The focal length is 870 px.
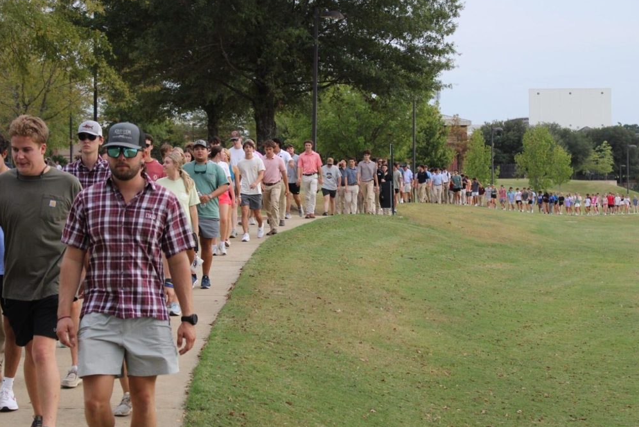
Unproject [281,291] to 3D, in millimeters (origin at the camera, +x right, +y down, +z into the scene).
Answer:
(-548, 1129, 12521)

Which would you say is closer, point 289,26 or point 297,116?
point 289,26

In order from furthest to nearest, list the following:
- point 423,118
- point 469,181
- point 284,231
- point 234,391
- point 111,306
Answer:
point 423,118 → point 469,181 → point 284,231 → point 234,391 → point 111,306

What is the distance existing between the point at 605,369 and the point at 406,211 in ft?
56.8

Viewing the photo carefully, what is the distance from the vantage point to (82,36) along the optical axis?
66.2 ft

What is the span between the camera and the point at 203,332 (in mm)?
9734

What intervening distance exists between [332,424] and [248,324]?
2.79 meters

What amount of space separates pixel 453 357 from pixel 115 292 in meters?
7.74

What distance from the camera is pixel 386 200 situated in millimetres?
26364

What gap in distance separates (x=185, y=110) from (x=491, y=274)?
61.5 feet

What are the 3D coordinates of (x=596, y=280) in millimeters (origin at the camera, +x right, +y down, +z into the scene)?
(6344, 1535, 19681)

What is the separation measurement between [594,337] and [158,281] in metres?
10.5

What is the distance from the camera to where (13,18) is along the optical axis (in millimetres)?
16905

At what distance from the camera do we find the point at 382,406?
8749 mm

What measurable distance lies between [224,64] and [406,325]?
715 inches

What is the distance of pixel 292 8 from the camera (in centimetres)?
2750

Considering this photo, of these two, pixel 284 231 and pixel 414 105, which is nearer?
pixel 284 231

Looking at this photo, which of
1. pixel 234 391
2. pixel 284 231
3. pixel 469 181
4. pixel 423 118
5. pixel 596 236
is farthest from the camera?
pixel 423 118

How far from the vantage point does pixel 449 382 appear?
10.4m

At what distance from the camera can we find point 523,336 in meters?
13.5

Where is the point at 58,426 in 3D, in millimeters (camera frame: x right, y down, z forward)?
(-1947, 1590, 6485)

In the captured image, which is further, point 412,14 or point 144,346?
point 412,14

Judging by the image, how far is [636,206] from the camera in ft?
239
